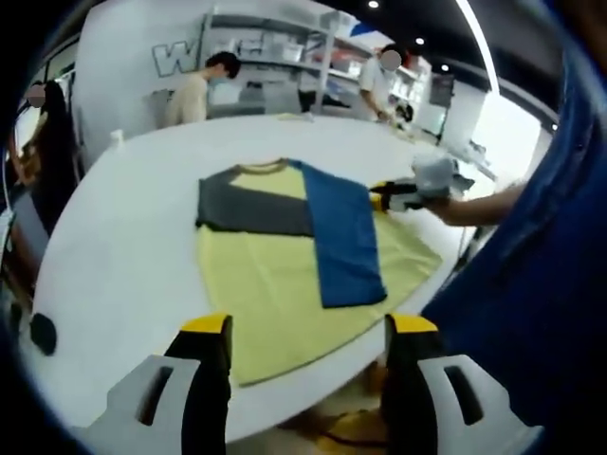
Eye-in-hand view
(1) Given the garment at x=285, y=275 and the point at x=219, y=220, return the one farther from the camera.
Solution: the point at x=219, y=220
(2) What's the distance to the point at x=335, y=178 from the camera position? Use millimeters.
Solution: approx. 466 mm
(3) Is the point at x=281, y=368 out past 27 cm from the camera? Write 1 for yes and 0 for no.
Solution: 0
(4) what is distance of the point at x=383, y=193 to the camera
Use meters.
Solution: approx. 0.41 m
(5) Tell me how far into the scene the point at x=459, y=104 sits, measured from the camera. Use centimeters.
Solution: approx. 333 cm
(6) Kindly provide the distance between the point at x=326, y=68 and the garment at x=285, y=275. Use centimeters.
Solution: approx. 277 cm
